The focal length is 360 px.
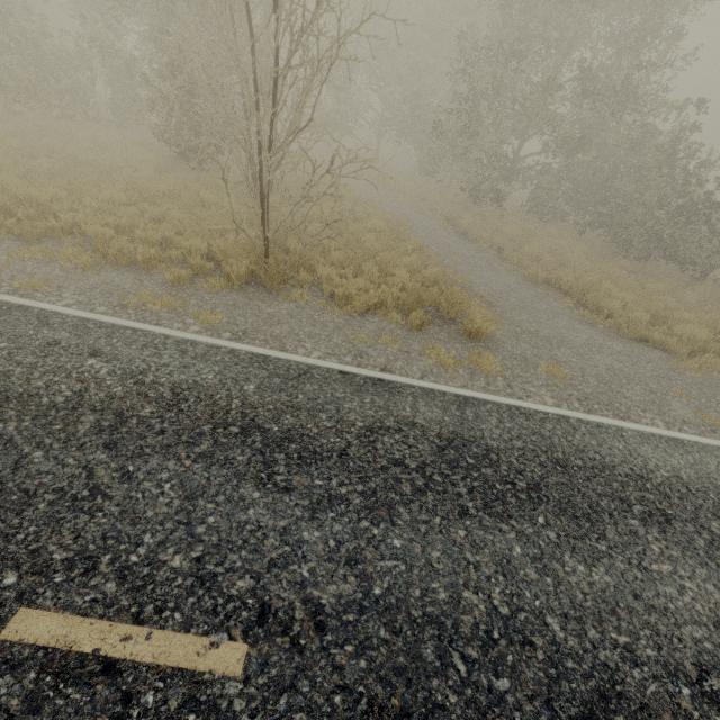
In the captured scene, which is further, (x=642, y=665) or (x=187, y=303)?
(x=187, y=303)

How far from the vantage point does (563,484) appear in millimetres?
4281

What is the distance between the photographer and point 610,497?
13.9 ft

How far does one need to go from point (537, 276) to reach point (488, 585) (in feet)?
37.5

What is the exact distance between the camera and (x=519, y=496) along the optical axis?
3.98 m

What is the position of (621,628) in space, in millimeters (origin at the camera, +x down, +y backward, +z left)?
(2253, -3023, -2197)

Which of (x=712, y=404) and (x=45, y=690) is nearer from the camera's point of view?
(x=45, y=690)

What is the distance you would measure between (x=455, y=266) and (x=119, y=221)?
9292mm

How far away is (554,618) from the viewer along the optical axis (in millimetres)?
2982

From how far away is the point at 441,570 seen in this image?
3119 mm

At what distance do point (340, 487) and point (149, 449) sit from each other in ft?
6.29

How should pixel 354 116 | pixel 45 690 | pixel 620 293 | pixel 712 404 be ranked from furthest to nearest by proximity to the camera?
1. pixel 354 116
2. pixel 620 293
3. pixel 712 404
4. pixel 45 690

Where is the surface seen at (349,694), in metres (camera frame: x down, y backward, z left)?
(2.17, -2.34, 0.07)

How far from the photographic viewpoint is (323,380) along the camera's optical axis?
5.05 meters

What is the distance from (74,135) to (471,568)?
2040cm

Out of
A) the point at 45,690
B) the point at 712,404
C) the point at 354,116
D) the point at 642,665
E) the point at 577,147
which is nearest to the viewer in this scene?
the point at 45,690

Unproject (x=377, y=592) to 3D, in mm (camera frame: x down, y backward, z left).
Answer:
(1855, -2875, -139)

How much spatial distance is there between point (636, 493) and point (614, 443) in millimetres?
943

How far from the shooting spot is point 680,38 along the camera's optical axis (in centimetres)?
1459

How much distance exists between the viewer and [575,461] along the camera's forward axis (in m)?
4.67

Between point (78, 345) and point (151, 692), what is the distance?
4.04 meters

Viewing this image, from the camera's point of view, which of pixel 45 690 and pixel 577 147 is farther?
pixel 577 147
